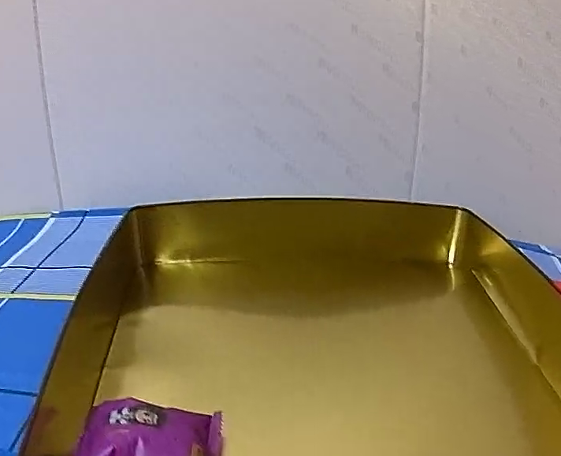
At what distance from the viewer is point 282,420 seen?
8.90 inches

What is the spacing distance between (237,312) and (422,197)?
0.916 ft

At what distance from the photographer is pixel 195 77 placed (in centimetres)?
47.9

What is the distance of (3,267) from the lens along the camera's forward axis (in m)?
0.393

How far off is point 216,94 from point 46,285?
253 millimetres

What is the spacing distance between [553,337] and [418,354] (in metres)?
0.089

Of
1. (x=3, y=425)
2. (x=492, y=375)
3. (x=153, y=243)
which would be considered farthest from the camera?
(x=153, y=243)

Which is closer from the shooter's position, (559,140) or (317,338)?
(317,338)

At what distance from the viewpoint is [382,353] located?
28.1 cm

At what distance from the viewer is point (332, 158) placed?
1.650 ft

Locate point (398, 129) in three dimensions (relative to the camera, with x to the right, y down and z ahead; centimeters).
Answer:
(12.0, -10.6, 48.7)

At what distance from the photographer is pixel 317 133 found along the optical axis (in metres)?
0.495

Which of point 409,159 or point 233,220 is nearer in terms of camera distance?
point 233,220

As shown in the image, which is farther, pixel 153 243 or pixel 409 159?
pixel 409 159

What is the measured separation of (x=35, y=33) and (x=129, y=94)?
0.135 m

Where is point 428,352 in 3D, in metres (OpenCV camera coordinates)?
(0.093, 0.072, 0.284)

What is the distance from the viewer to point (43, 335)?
29.3 centimetres

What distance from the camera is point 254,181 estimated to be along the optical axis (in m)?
0.517

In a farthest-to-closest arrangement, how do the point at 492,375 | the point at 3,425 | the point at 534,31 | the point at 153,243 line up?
the point at 534,31, the point at 153,243, the point at 492,375, the point at 3,425

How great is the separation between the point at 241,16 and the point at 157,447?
0.413 metres

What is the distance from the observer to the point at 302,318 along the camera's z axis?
0.314 m

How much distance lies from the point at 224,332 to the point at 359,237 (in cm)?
15.0

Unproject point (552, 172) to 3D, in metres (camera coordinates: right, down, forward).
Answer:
(0.300, -0.083, 0.482)
